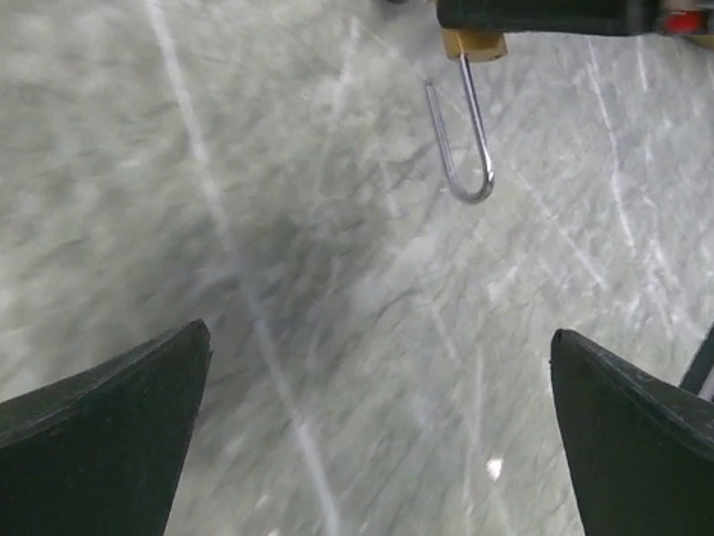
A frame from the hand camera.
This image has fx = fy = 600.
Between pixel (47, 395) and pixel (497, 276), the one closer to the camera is pixel (47, 395).
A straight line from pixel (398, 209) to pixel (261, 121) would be 68mm long.
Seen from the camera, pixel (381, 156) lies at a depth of 258mm.
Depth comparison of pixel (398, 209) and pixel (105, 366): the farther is pixel (398, 209).
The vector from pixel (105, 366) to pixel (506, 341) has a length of 201mm.
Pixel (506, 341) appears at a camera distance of 277mm.
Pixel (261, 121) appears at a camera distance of 235mm.
